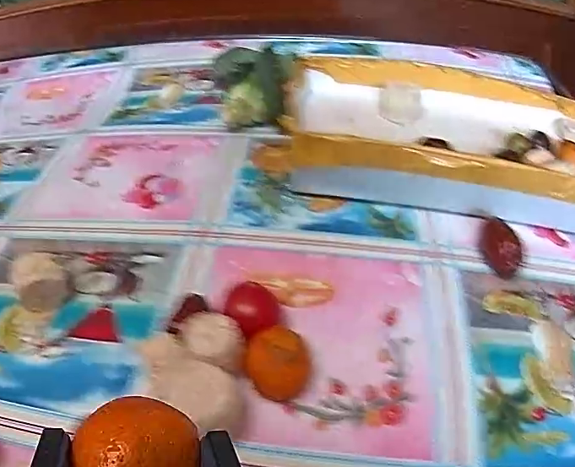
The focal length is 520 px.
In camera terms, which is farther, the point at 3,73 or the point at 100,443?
the point at 3,73

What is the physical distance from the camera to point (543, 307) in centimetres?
28.0

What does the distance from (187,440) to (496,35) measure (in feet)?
4.493

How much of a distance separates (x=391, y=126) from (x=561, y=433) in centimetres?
30.0

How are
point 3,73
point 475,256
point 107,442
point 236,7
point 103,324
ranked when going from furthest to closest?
point 236,7 > point 3,73 > point 475,256 > point 103,324 > point 107,442

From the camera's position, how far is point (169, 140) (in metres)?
0.426

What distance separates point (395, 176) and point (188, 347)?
0.603 ft

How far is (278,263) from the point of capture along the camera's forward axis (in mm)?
302

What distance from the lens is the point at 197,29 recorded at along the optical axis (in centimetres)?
125.8

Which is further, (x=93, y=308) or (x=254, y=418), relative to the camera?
(x=93, y=308)

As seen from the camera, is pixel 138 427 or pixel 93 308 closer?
pixel 138 427

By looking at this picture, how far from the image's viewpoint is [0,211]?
1.144ft

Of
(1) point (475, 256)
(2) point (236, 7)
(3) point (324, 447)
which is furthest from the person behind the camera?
(2) point (236, 7)

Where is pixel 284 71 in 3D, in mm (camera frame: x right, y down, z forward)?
(3, -138, 431)

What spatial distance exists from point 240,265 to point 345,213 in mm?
87

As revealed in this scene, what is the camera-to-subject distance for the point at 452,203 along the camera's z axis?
34.1 cm

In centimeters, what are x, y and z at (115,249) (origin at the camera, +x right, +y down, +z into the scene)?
(-10.6, 0.9, 30.9)

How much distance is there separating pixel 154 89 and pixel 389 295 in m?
0.356

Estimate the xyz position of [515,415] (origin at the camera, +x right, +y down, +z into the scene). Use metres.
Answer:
(0.115, 0.079, 0.223)

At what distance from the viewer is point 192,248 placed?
12.24 inches

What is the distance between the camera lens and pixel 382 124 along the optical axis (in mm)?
450

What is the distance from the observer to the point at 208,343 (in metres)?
0.217

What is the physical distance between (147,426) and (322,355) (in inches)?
6.02
